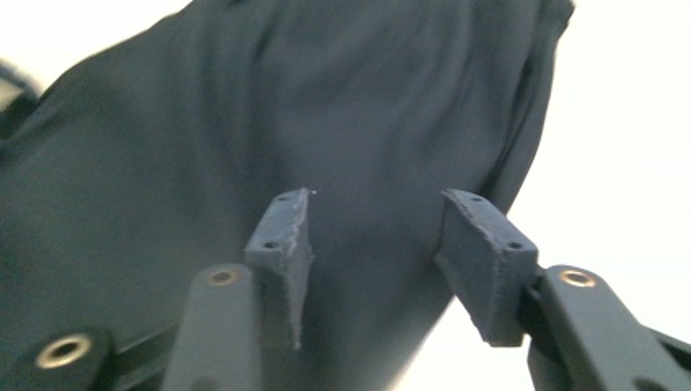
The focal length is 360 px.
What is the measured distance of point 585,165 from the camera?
0.613 feet

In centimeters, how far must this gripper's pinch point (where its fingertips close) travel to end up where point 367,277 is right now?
5.8

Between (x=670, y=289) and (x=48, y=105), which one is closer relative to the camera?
(x=670, y=289)

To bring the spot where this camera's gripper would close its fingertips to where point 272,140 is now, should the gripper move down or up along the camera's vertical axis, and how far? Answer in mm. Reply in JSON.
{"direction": "up", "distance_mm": 38}

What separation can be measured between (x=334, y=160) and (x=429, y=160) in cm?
5.1

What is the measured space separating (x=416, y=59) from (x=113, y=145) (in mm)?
196

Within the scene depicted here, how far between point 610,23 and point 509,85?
0.388 feet

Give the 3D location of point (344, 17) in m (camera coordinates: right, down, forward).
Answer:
(0.000, -0.128, 0.254)

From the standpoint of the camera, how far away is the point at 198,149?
20.9 cm

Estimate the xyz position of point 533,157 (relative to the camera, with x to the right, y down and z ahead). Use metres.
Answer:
(0.102, -0.020, 0.190)

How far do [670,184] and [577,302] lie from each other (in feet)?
0.577

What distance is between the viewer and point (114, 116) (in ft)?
0.717

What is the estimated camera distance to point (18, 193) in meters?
0.187

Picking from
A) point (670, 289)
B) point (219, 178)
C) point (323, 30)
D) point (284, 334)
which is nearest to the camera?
point (284, 334)

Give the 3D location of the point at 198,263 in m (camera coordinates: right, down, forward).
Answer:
(-0.071, 0.033, 0.172)

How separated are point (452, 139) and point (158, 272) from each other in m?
0.168

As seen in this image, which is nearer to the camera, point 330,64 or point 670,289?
point 670,289

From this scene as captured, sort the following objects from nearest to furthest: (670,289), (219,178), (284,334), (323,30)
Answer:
1. (284,334)
2. (670,289)
3. (219,178)
4. (323,30)

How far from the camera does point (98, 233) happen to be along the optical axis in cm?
18.2

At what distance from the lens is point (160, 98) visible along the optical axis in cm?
22.5

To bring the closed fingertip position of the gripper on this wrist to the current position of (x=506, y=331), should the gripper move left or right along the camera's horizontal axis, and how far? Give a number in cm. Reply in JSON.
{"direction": "right", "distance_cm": 2.5}

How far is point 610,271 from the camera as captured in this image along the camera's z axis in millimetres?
155

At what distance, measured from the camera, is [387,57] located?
0.772 ft

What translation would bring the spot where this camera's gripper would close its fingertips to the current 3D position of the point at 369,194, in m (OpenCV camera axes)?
(0.004, -0.007, 0.068)

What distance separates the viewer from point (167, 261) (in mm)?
174
